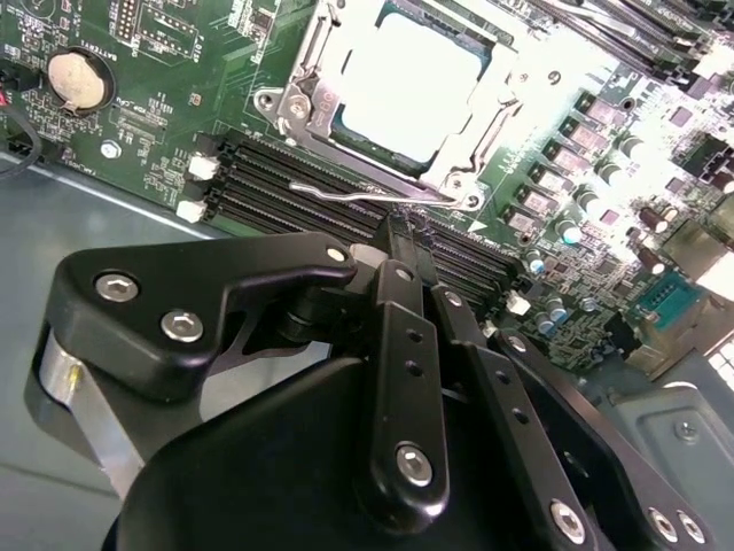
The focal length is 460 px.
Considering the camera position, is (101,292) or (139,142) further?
(139,142)

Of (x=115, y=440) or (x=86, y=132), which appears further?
(x=86, y=132)

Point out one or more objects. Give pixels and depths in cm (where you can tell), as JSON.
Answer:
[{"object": "cpu cover", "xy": [459, 172], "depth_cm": 18.4}, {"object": "thin wire lever", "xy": [362, 196]}]

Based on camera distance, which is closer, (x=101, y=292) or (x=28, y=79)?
(x=101, y=292)

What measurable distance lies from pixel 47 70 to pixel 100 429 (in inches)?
6.50

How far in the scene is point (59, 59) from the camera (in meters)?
0.163

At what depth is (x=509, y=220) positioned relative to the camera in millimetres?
194

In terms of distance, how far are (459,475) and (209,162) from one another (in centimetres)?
14.5

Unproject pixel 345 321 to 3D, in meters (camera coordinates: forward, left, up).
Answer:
(0.111, 0.005, -0.012)

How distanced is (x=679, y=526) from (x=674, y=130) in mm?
157

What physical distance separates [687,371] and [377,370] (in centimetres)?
18.7

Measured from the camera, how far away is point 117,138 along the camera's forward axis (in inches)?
7.27

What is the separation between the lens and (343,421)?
0.073 meters

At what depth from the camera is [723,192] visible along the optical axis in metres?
0.191

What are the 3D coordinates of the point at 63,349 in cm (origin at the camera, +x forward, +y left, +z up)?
(7.1, 4.7, -1.2)

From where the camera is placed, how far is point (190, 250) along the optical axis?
3.47 inches

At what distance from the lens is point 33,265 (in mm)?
159

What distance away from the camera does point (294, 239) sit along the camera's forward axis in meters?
0.109
